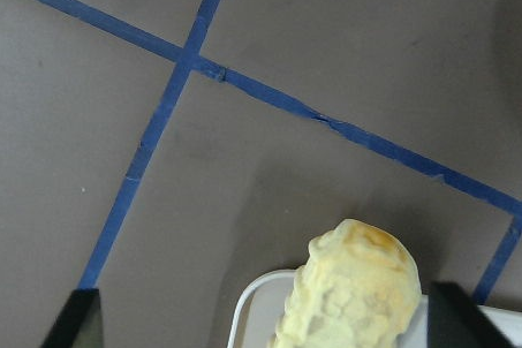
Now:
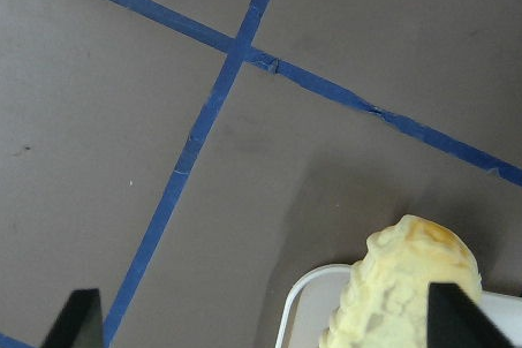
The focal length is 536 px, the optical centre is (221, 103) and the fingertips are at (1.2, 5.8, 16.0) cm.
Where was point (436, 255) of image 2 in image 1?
[373, 258]
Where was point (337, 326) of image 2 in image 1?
[281, 330]
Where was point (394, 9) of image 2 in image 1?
[337, 20]
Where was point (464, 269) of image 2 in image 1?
[401, 272]
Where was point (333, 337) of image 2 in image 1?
[278, 340]
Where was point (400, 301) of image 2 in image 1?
[339, 303]
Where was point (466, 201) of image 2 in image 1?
[411, 207]
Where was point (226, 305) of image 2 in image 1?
[178, 312]
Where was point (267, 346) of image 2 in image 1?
out of view
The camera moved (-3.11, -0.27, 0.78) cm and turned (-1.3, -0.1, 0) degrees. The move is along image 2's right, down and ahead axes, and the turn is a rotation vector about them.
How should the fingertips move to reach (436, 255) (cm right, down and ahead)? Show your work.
Same point in image 1: (373, 258)
Lens distortion: small
Corrected for the turn = (373, 258) rotated by (1.3, 0.1, 0) degrees = (373, 245)
Shift in x = 373 − 436 = -63 px
Pixels from centre = 373 − 221 = 152 px
Depth = (focal length × move right − pixels from centre × move ahead) ÷ shift = (536 × (-3.11) − 152 × 0.78) ÷ (-63) = (-1666.96 − 118.56) ÷ (-63) = -1785.52 ÷ (-63) = 28.3 cm
Right of the camera = (x − centre x) × depth ÷ focal length = (436 − 221) × 28.3 ÷ 536 = 11.4 cm
Down from the camera = (y − centre y) × depth ÷ focal length = (255 − 103) × 28.3 ÷ 536 = 8.0 cm
From the fingertips = (right, down, depth) − fingertips = (11.4, 8.0, 28.3) − (1.2, 5.8, 16.0) = (10.2, 2.2, 12.3) cm
If I closed now, would that point be between the fingertips? no
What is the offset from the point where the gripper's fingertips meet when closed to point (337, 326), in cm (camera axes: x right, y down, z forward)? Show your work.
Same point in image 1: (281, 330)
Lens distortion: small
Corrected for the turn = (281, 330) rotated by (1.3, 0.1, 0) degrees = (281, 316)
Shift in x = 281 − 337 = -56 px
Pixels from centre = 281 − 221 = 60 px
Depth = (focal length × move right − pixels from centre × move ahead) ÷ shift = (536 × (-3.11) − 60 × 0.78) ÷ (-56) = (-1666.96 − 46.8) ÷ (-56) = -1713.76 ÷ (-56) = 30.6 cm
Right of the camera = (x − centre x) × depth ÷ focal length = (337 − 221) × 30.6 ÷ 536 = 6.6 cm
Down from the camera = (y − centre y) × depth ÷ focal length = (326 − 103) × 30.6 ÷ 536 = 12.7 cm
From the fingertips = (right, down, depth) − fingertips = (6.6, 12.7, 30.6) − (1.2, 5.8, 16.0) = (5.4, 6.9, 14.6) cm
If I closed now, would that point be between the fingertips? no
